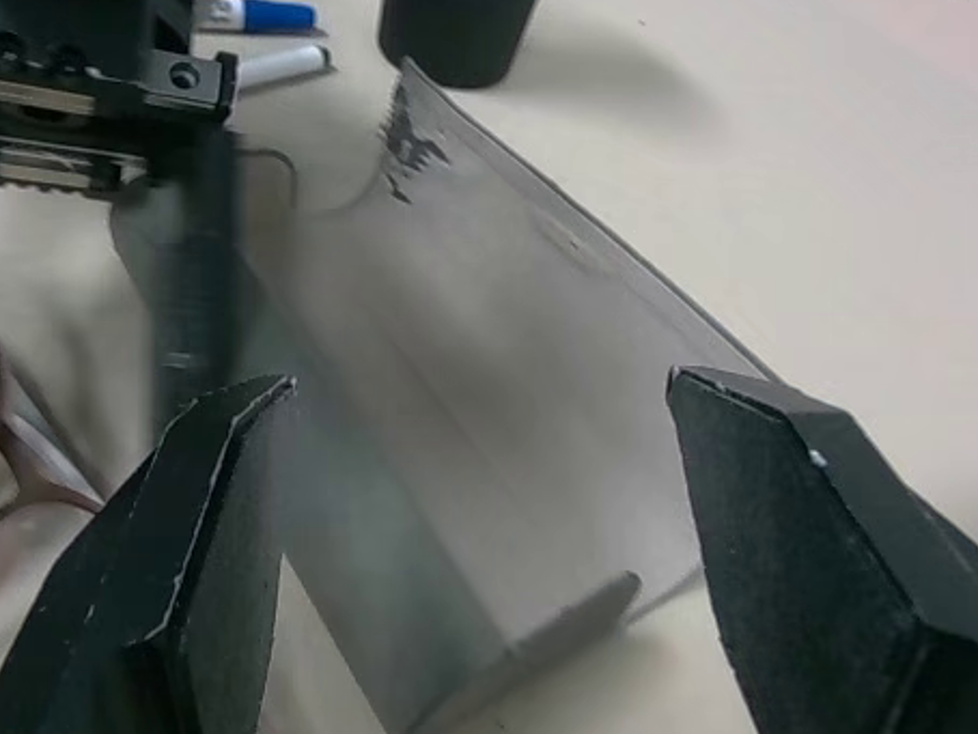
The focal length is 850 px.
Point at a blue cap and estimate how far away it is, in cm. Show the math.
Location: (263, 16)
Edges: (244, 15), (315, 15)
Size in the image = 315 - 244 = 71 px
Actual size ≈ 2.9 cm
Depth = focal length × actual size / size in the image = 850 × 2.9 / 71 = 34.7 cm
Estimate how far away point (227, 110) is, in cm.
15.6
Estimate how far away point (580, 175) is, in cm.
31.0
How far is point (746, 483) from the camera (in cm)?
8.4
